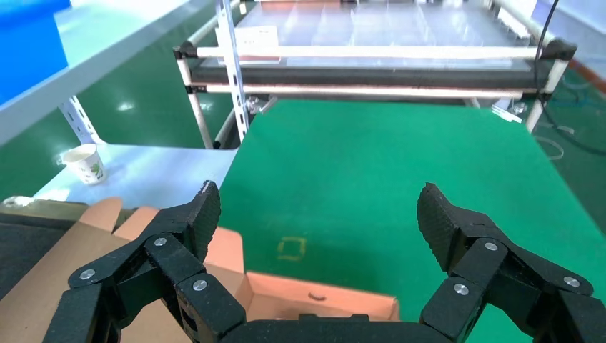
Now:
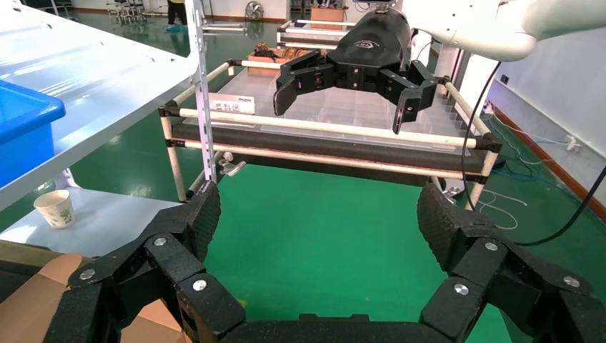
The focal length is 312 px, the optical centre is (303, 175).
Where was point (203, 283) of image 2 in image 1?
on the gripper
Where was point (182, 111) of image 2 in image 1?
[200, 50]
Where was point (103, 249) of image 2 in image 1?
[139, 203]
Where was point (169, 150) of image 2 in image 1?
[190, 97]
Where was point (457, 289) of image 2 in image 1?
on the gripper
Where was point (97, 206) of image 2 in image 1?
[126, 160]
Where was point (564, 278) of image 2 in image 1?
on the gripper
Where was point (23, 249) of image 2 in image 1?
[61, 205]
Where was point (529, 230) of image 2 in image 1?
[576, 158]
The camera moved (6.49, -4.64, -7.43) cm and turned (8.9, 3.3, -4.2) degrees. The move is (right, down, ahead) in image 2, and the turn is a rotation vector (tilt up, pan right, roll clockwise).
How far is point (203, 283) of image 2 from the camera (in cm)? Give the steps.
Match in image 1: it moves with the camera, so can't triangulate
Estimated depth ~ 8.5 cm
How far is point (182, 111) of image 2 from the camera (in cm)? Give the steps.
Match in image 1: (200, 50)
Lens distortion: small
With the camera's turn undone = (200, 50) rotated by (-8.9, -3.3, 4.2) degrees = (193, 94)
Disparity in y = 94 - 111 = -17 px
Pixels from centre = 94 - 175 = -81 px
Depth = (focal length * move down - pixels from centre * move ahead) / disparity = (312 * (-4.64) - (-81) * (-7.43)) / (-17) = (-1447.68 - 601.83) / (-17) = -2049.51 / (-17) = 120.6 cm
